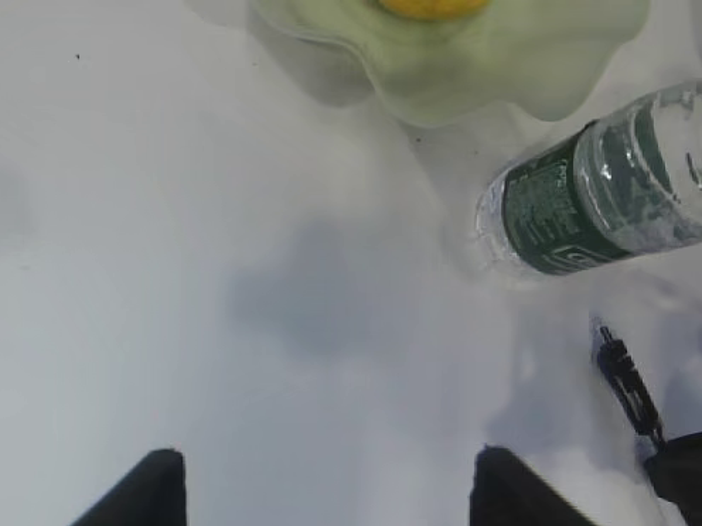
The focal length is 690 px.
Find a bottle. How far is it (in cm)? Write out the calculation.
Position in the image: (667, 173)
Edges: (608, 117), (641, 253)
Apparent span = √((641 − 608)² + (253 − 117)²) = 140 px
Real span ≈ 5.5 cm
Distance from the camera = focal length × real span ÷ apparent span = 690 × 5.5 ÷ 140 = 27.1 cm
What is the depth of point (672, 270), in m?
0.39
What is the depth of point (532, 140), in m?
0.37
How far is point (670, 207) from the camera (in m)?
0.25
